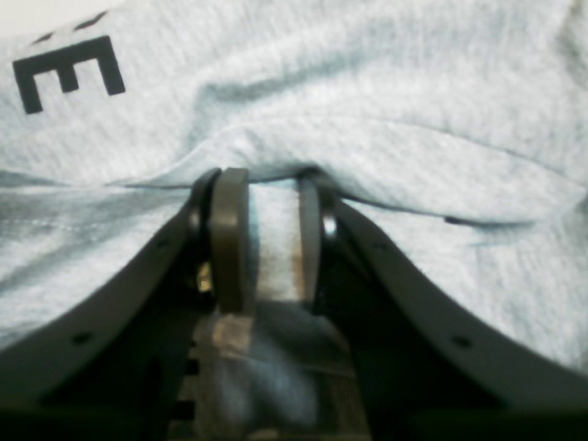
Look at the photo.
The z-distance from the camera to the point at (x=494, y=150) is 12 cm.
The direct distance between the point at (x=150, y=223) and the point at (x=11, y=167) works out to 5 cm.
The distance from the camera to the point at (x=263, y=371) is 11 cm.
